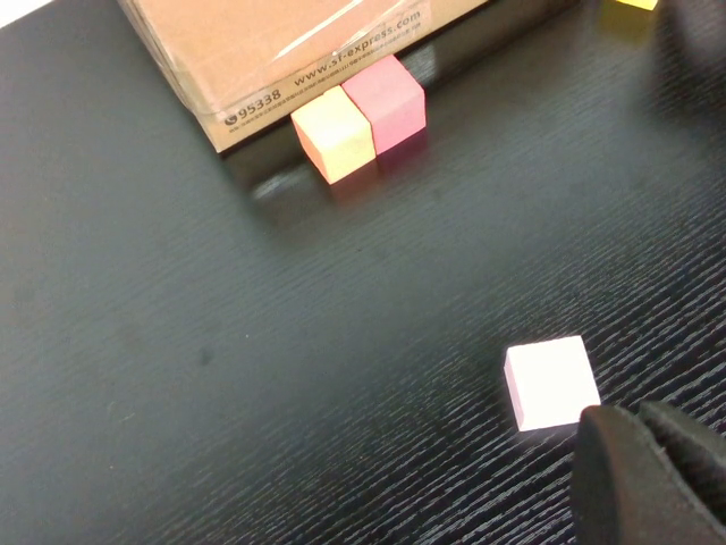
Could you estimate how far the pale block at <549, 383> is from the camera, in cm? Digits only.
33.6
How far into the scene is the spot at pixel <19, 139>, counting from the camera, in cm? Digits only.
48.9
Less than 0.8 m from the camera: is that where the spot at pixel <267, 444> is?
yes
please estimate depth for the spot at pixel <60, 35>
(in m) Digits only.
0.529
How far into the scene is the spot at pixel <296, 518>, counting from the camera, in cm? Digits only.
35.1
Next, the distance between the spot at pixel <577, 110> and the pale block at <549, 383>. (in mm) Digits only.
193
